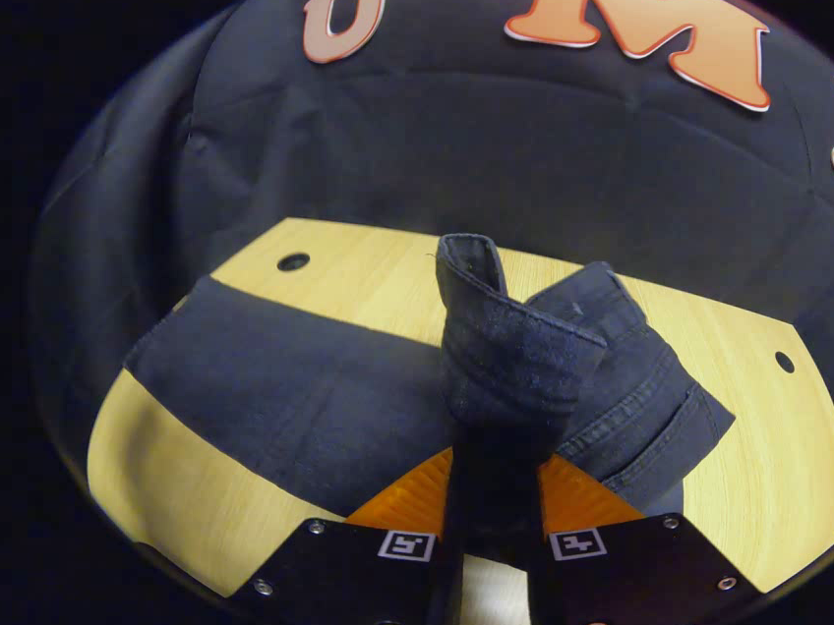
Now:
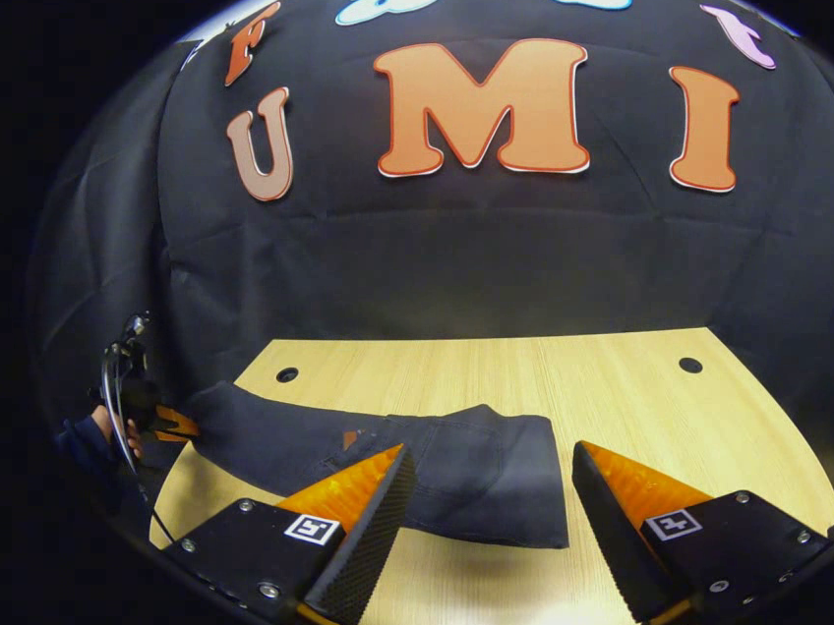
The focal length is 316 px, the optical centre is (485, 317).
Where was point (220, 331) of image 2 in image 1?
[225, 206]
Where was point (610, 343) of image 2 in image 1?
[721, 311]
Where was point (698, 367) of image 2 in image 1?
[790, 366]
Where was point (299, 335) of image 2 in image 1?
[322, 217]
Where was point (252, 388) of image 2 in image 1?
[239, 277]
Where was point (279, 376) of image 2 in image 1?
[282, 263]
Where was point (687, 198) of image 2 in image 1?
out of view
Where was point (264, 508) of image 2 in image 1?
on the gripper
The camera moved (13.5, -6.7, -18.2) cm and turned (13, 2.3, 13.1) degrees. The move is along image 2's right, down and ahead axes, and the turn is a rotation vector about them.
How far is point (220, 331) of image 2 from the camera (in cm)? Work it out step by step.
Match in image 1: (225, 206)
Lens distortion: too large to triangulate
Estimated depth ~ 72.7 cm
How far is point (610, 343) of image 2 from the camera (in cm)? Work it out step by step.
Match in image 1: (721, 311)
Lens distortion: too large to triangulate
Estimated depth ~ 66.5 cm
